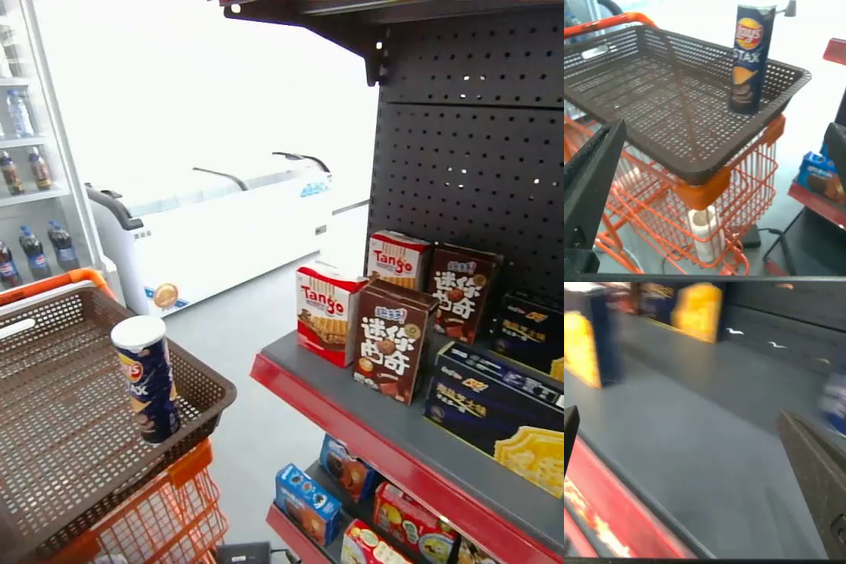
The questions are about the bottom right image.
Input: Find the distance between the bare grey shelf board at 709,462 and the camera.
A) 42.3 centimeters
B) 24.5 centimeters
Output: B
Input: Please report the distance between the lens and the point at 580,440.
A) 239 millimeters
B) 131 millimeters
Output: A
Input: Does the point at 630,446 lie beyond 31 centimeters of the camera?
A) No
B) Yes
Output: A
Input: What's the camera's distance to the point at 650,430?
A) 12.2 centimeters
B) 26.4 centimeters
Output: B
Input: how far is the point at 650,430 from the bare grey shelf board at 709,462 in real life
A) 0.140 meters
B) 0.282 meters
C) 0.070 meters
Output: C
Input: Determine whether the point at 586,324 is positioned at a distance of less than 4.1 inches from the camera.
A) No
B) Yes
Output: A
